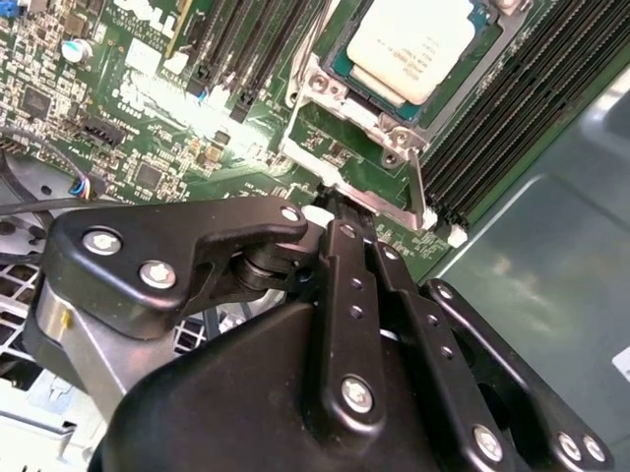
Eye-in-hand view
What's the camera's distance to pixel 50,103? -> Approx. 0.183 meters.
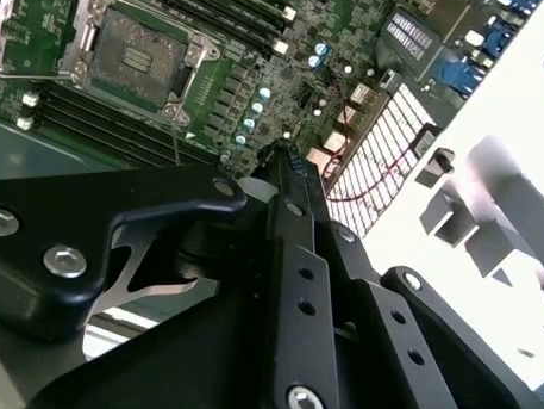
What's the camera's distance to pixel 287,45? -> Approx. 0.313 meters.
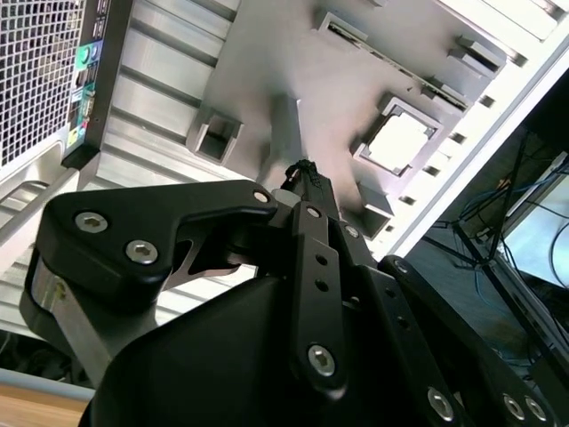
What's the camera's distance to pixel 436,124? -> Approx. 0.315 meters.
